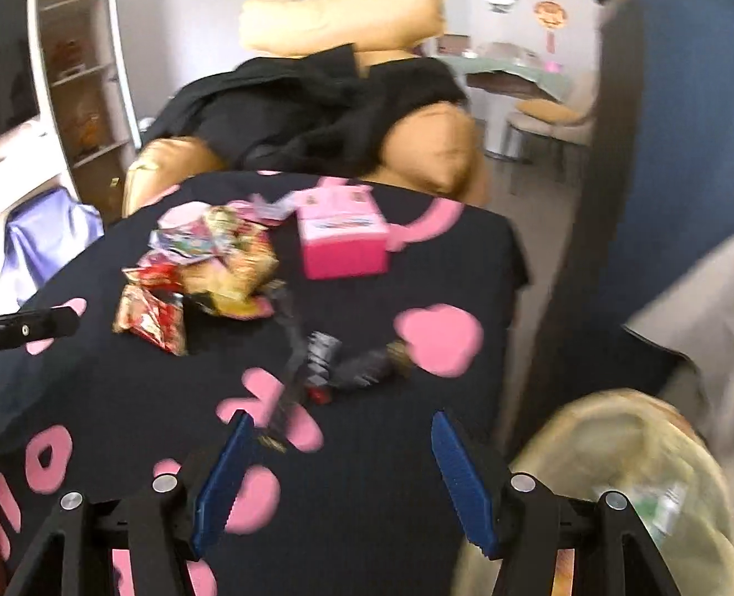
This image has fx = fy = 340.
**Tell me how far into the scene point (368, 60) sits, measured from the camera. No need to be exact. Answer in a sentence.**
Seen from the camera, point (368, 60) lies at a depth of 81 centimeters.

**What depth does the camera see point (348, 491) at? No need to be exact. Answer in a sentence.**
Seen from the camera, point (348, 491) lies at a depth of 17 centimeters.

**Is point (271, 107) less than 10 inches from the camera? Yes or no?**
no

